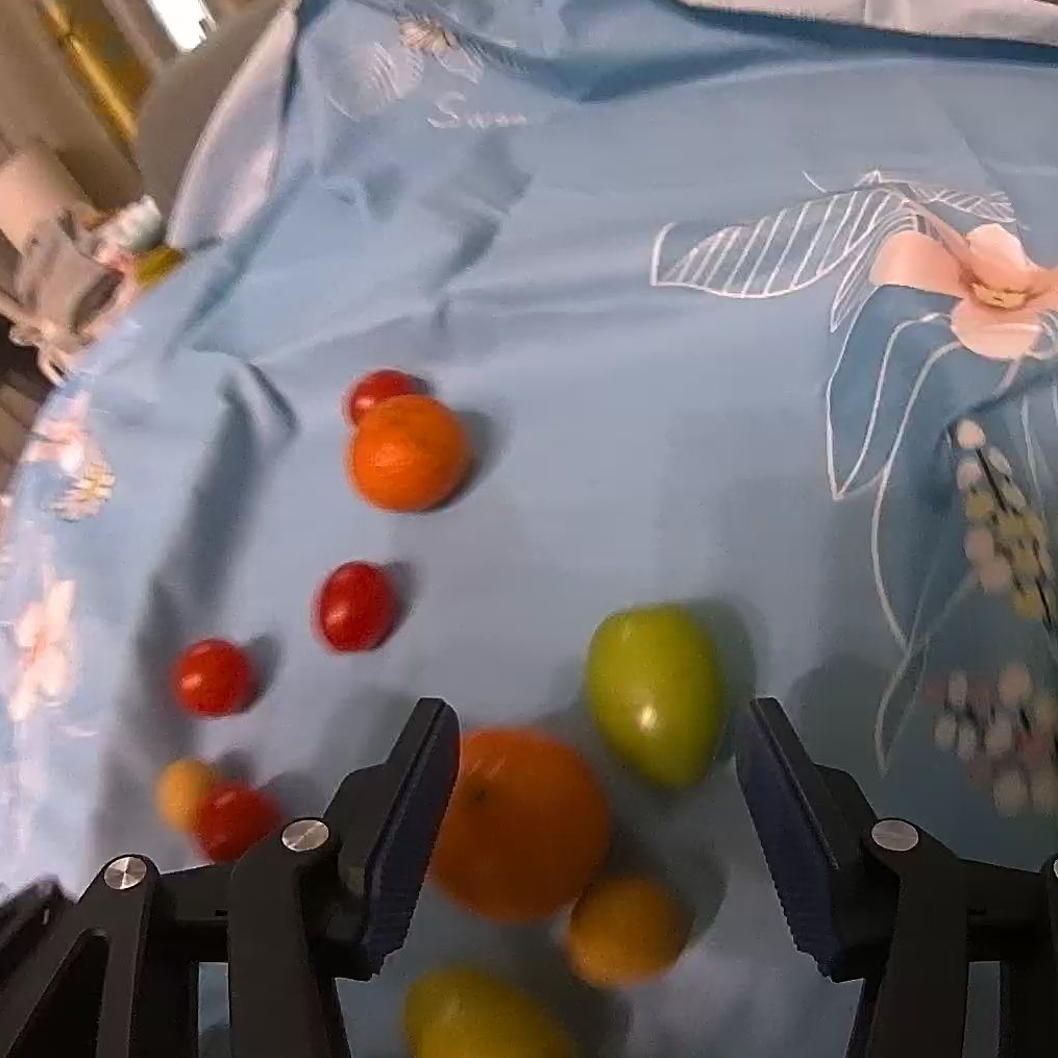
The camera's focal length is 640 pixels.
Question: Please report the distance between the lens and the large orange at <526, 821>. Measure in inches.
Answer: 4.8 inches

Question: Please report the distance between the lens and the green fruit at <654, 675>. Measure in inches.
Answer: 5.4 inches

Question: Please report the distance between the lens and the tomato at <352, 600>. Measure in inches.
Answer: 7.3 inches

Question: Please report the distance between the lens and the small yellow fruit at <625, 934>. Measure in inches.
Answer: 4.6 inches

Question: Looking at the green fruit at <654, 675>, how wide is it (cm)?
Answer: 3.1 centimetres

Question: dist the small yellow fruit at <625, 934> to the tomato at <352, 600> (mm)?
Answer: 124 millimetres

